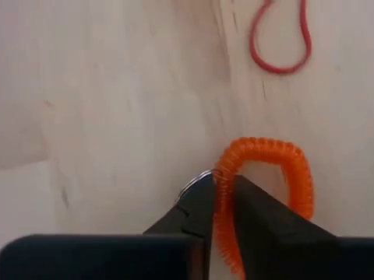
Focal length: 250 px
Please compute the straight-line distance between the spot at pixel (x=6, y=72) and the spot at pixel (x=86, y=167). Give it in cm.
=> 6.5cm
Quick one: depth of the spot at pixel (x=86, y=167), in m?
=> 0.121m
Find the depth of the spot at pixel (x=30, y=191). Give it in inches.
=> 4.8in
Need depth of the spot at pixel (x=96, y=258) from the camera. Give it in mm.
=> 35mm
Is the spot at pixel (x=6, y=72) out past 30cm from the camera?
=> no
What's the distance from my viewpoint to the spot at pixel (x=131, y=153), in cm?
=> 12.0cm
